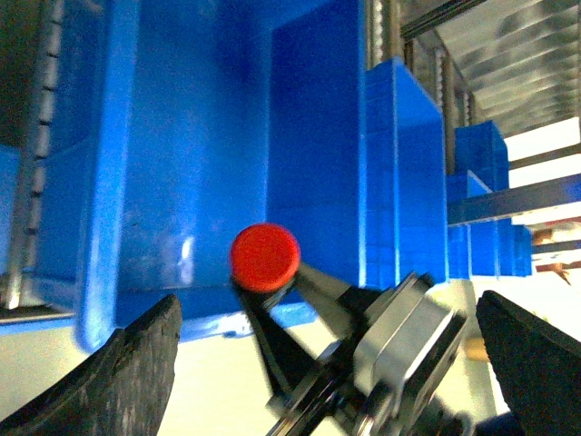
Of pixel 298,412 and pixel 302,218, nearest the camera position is pixel 298,412.
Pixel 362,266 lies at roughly 48.5 cm from the camera.
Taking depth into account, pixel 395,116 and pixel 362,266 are 28.7 cm apart.
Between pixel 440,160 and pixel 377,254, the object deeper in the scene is pixel 440,160.
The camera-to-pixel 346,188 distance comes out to 50.4 cm.
